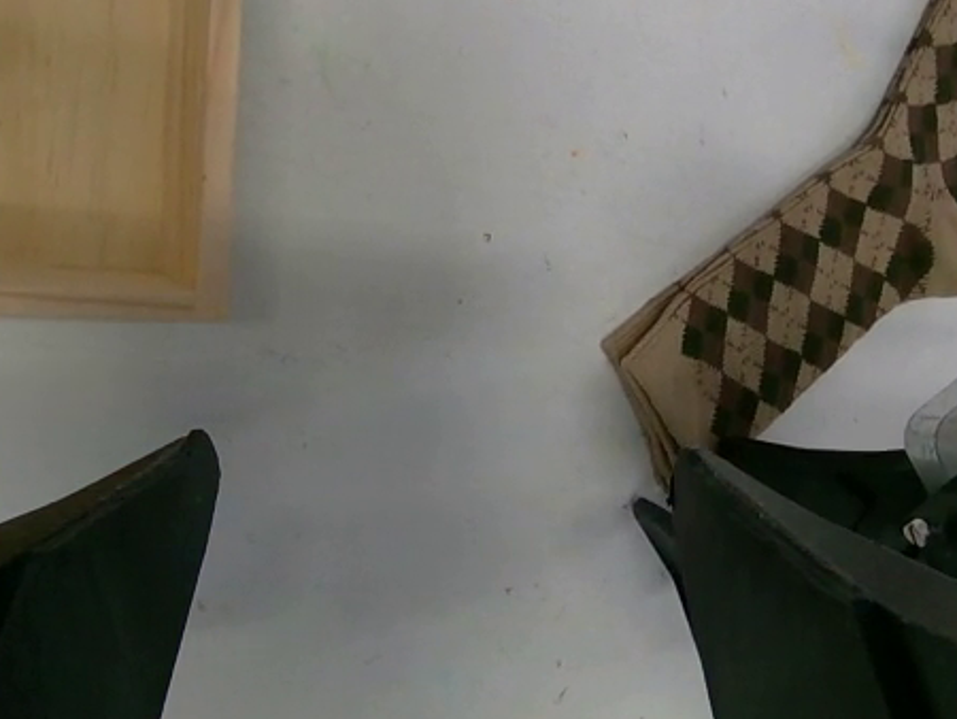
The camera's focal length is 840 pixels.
Aligning the TCP with the tan sock requires a shift to the right.
Along the tool axis, the tan sock sits beyond the tool tip by 187 mm.
